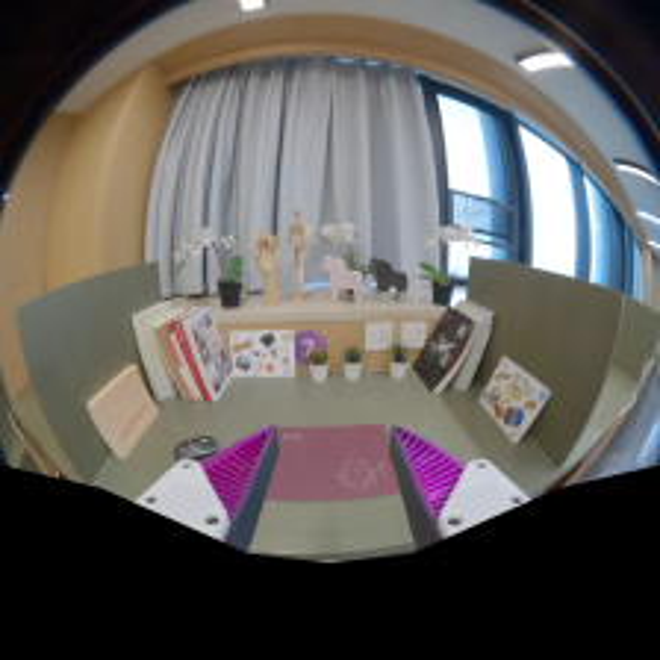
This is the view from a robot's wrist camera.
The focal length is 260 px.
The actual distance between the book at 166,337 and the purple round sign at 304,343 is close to 42.5 centimeters.
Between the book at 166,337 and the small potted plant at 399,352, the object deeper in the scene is the small potted plant.
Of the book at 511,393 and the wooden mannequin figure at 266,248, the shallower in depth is the book.
